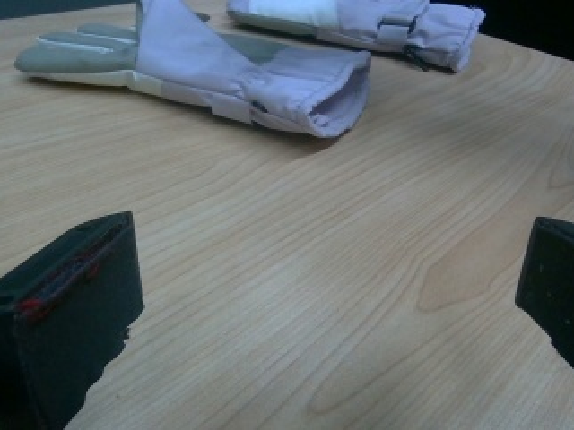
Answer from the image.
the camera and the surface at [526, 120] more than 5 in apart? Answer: Yes.
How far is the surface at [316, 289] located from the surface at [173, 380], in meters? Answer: Approximately 0.062 m.
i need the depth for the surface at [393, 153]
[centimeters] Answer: Approximately 23.7 cm.
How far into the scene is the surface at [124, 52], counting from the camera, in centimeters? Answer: Approximately 26.9 cm.
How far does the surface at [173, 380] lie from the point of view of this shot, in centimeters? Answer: Approximately 12.6 cm.
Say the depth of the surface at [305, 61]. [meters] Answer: Approximately 0.259 m.
